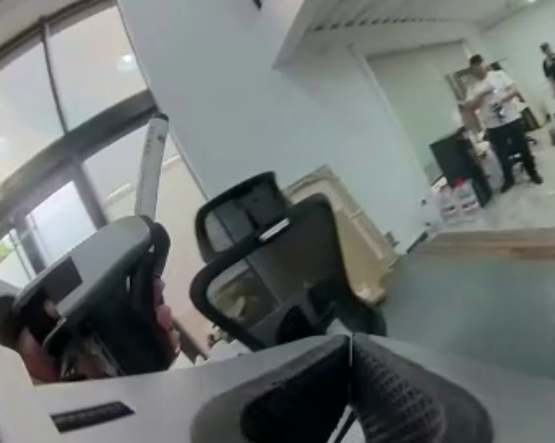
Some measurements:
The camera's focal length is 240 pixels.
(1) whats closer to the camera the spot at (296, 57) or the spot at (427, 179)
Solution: spot at (296, 57)
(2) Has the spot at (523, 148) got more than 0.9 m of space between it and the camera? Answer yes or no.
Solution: Yes
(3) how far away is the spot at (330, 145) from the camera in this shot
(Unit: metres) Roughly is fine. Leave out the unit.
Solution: 2.6
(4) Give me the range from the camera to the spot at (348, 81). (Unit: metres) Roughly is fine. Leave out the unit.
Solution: 2.7
